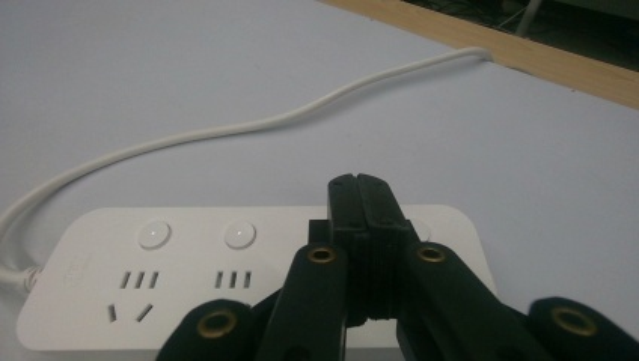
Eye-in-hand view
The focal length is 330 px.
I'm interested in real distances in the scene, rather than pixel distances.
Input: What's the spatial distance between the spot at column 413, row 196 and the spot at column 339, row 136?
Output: 2.8 inches
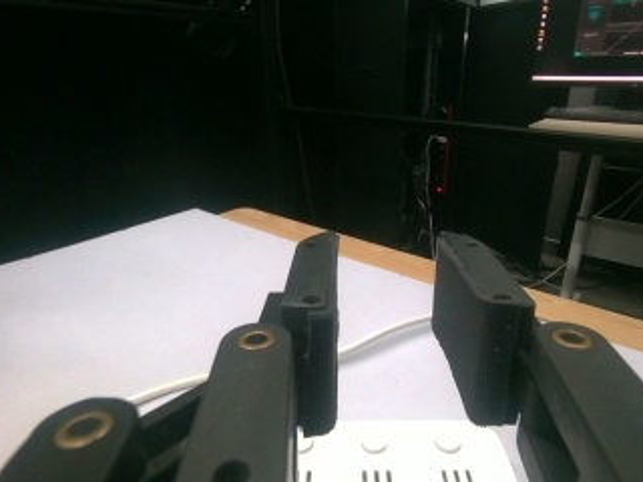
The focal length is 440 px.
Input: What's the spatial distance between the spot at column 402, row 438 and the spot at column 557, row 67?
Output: 61.4 inches
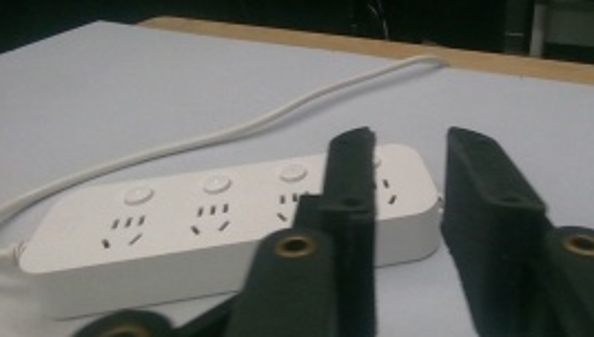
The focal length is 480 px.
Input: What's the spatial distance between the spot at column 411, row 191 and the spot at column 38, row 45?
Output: 23.6 inches
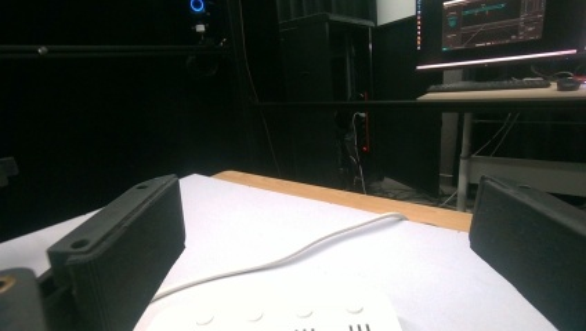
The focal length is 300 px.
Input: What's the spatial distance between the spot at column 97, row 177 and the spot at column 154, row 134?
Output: 10.8 inches
